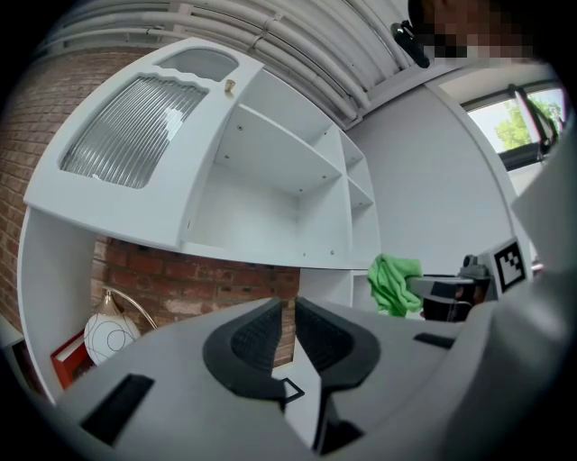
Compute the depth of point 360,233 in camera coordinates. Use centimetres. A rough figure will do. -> From the viewpoint of this photo, point 360,233 is 64 cm away.
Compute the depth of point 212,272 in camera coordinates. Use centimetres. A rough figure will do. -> From the viewpoint of this photo, point 212,272 is 42 cm away.
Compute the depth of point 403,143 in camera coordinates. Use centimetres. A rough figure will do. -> From the viewpoint of this photo, point 403,143 is 79 cm away.
